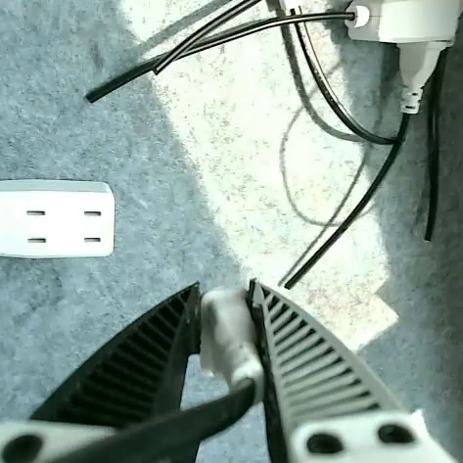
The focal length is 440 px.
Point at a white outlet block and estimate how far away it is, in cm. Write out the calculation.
Pixel: (50, 218)
Opposite edges: (40, 180), (40, 257)
Apparent size = 257 − 180 = 77 px
True size ≈ 3.5 cm
Distance = focal length × true size ÷ apparent size = 440 × 3.5 ÷ 77 = 20.0 cm
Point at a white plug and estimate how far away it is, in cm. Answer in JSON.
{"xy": [223, 338], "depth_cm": 11.5}
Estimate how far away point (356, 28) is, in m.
0.258
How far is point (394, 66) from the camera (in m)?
0.301
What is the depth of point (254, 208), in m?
0.284
